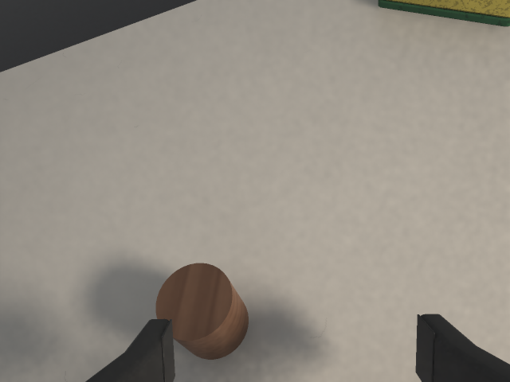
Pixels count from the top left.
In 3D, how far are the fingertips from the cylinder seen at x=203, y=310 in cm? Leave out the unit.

4.4

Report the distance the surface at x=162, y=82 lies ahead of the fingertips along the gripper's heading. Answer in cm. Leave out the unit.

18.8

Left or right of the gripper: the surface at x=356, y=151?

right

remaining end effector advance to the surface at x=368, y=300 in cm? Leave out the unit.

4.5

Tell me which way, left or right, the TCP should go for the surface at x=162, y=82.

left

